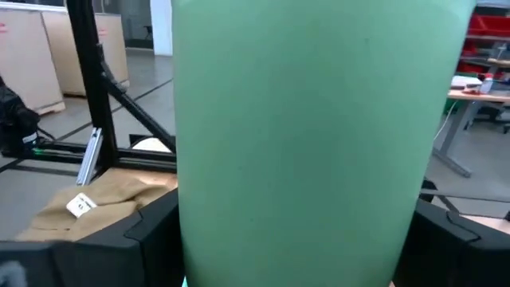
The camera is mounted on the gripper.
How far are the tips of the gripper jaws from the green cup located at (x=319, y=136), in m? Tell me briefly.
The green cup located at (x=319, y=136) sits 0.063 m from the gripper's fingertips.
